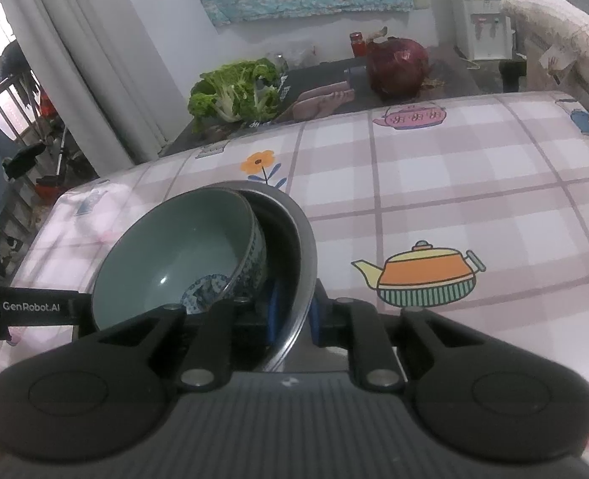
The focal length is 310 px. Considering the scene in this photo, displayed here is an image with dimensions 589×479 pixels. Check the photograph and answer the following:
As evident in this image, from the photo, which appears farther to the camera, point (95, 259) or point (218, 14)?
point (218, 14)

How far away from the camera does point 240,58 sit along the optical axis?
1.792 metres

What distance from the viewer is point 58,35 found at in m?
0.961

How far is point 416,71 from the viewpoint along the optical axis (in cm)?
35.6

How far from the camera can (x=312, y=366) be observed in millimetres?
154

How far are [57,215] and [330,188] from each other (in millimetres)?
475

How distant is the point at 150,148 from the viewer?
1523 millimetres

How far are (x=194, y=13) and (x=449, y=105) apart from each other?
6.193 ft

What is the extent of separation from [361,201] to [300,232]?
95 mm

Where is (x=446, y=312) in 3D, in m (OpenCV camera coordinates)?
(0.082, 0.041, 0.155)

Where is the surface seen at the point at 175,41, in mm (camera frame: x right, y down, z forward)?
(-652, -1060, 1372)

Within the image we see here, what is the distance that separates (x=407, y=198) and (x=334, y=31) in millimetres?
1787

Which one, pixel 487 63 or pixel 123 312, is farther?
pixel 487 63

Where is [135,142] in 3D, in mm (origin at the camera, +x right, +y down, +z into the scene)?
(-839, -496, 1455)

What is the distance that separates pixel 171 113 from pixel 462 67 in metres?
1.532

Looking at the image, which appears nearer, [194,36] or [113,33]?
[113,33]

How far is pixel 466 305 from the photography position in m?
0.152

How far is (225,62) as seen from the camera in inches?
70.74

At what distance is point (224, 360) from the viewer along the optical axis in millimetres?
65

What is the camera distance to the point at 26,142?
1700 millimetres

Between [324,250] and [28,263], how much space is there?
0.477 metres

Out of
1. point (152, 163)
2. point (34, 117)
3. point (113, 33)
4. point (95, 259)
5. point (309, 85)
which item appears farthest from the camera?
point (34, 117)

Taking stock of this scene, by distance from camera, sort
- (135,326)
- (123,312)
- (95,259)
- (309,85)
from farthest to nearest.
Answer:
(309,85), (95,259), (123,312), (135,326)
